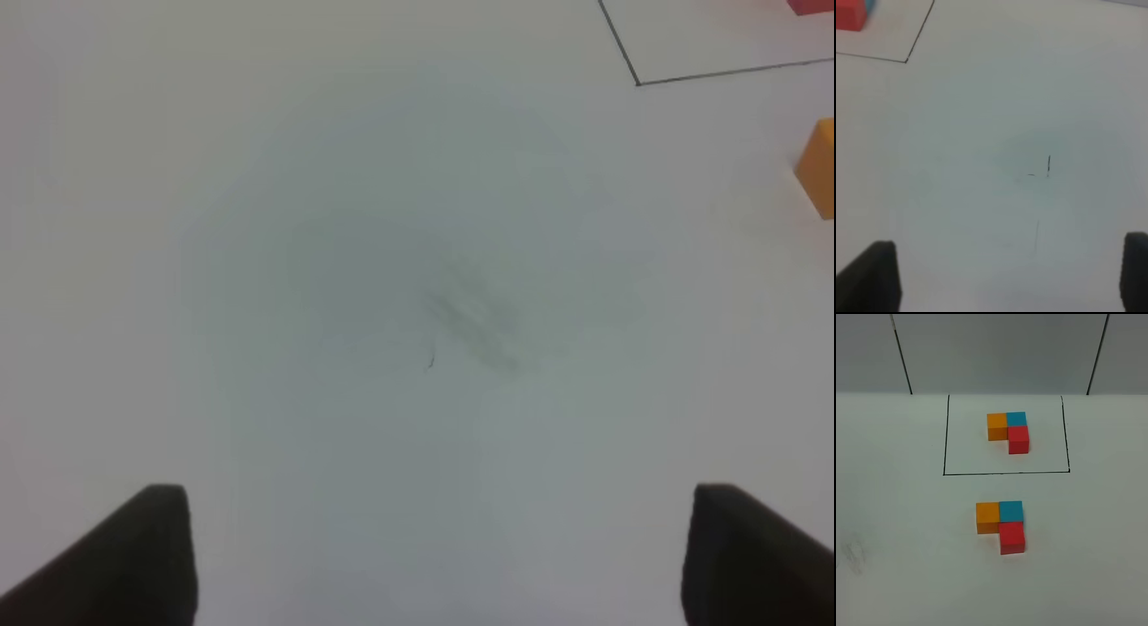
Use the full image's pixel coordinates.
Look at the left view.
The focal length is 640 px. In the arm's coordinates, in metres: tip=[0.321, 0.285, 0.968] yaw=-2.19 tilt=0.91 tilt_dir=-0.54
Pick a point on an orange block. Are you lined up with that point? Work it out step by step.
Orange block: pixel (820, 162)
Going straight down, the gripper lands at: (468, 610)
Gap right in the image ≈ 0.191 m
Gap up in the image ≈ 0.207 m
Image right, in the arm's axes = (cos(yaw), sin(yaw)) = (cos(-2.19), sin(-2.19)) = (-0.580, -0.814)
Image up, in the arm's axes = (-sin(yaw), cos(yaw)) = (0.814, -0.580)
Move = gap right * image right + gap up * image up = 0.191 * (-0.580, -0.814) + 0.207 * (0.814, -0.580) = (0.058, -0.276) m
New position = tip + move = (0.321, 0.285) + (0.058, -0.276) = (0.379, 0.009) m
Distance to move = sqrt(0.058^2 + (-0.276)^2) = 0.282 m
Lined up (within 0.02 m)? 0.282 >= 0.02, so no
